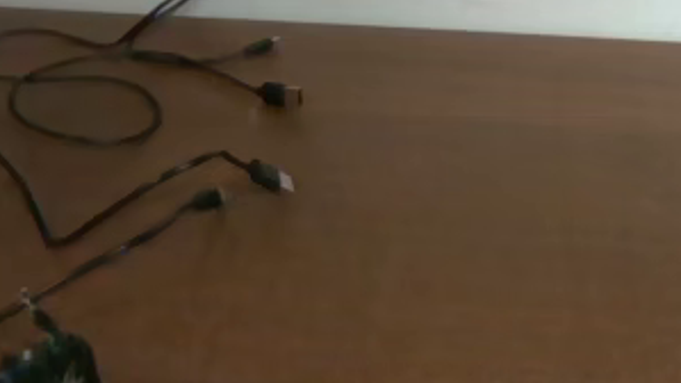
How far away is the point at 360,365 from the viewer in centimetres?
32.6

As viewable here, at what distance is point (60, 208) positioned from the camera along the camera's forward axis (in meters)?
0.44

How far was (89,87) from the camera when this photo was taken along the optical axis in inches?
22.21

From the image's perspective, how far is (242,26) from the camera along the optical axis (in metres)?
0.64

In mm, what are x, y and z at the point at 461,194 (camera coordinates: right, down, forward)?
(70, 2, 420)

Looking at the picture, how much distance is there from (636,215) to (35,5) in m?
0.56

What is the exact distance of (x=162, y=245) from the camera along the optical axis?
40.6 cm

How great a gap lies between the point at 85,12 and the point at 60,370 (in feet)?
2.12

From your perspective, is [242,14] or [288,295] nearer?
[288,295]

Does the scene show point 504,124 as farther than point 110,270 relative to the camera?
Yes

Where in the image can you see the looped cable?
(80, 87)

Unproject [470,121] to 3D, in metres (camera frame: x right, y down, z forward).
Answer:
(0.087, -0.047, 0.487)

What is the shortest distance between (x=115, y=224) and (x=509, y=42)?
334 millimetres

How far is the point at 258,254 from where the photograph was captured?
39.2cm

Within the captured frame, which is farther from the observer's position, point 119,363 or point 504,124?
point 504,124

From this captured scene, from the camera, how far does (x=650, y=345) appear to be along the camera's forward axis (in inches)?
12.47

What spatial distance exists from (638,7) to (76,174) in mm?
428

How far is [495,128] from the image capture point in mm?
477
